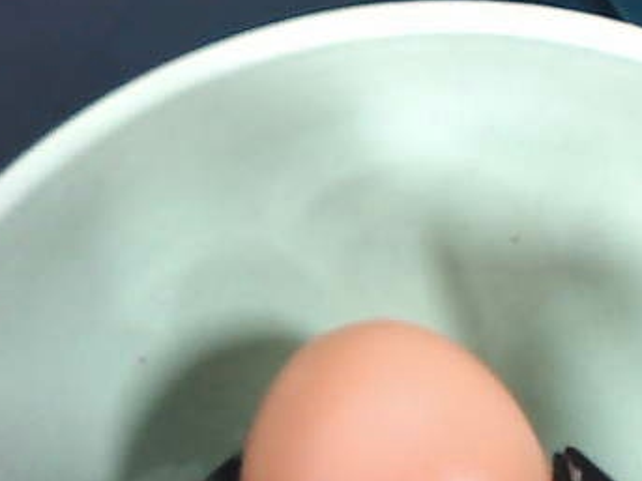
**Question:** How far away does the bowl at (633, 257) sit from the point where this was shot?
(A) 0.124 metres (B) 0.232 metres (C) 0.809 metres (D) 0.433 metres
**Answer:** (A) 0.124 metres

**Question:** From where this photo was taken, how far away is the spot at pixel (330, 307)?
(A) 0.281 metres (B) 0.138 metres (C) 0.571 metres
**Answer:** (B) 0.138 metres

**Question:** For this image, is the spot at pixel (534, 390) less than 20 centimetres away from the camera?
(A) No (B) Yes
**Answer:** (B) Yes

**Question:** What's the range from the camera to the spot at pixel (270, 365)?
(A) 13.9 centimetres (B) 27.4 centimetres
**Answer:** (A) 13.9 centimetres

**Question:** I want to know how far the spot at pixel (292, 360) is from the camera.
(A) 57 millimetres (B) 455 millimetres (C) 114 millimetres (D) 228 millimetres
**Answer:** (C) 114 millimetres

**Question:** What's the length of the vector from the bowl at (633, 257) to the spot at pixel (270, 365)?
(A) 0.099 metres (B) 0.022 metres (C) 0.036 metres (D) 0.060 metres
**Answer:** (D) 0.060 metres

